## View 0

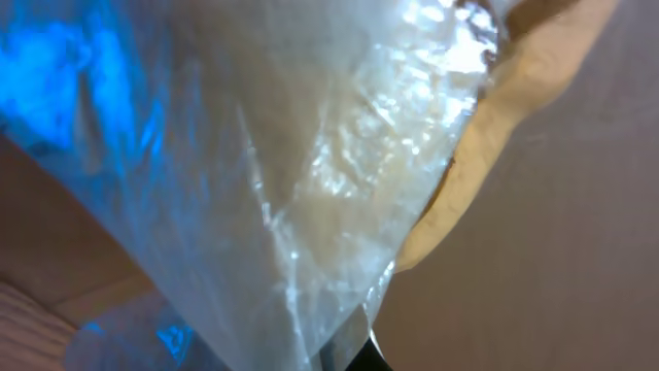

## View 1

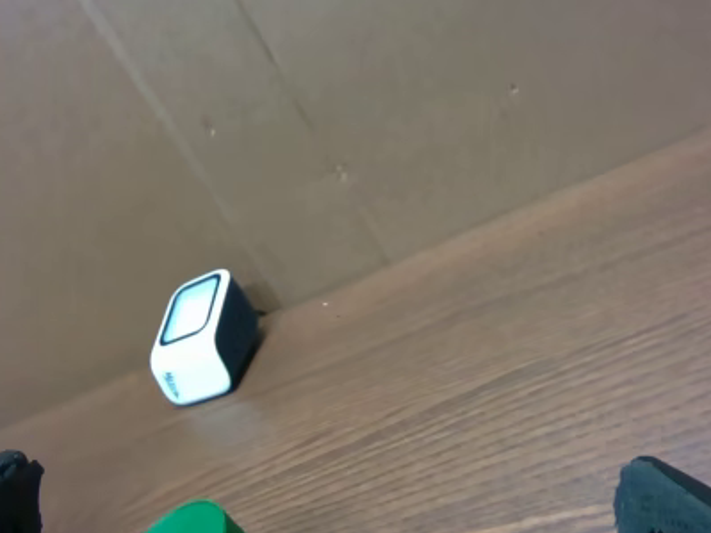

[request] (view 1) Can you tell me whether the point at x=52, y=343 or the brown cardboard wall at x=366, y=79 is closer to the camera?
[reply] The brown cardboard wall at x=366, y=79
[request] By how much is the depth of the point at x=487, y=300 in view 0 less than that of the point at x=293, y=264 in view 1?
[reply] 37.9cm
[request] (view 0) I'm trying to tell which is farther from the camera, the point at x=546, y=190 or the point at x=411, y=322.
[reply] The point at x=411, y=322
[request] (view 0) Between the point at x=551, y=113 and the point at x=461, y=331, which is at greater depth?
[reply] The point at x=461, y=331
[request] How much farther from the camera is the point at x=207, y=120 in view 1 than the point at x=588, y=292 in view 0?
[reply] 29.5cm
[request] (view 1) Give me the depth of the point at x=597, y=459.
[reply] 30.7cm
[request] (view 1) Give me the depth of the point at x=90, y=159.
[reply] 65.5cm
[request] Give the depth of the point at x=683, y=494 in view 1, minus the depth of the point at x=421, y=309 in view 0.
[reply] -22.3cm
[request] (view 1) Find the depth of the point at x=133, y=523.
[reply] 47.5cm
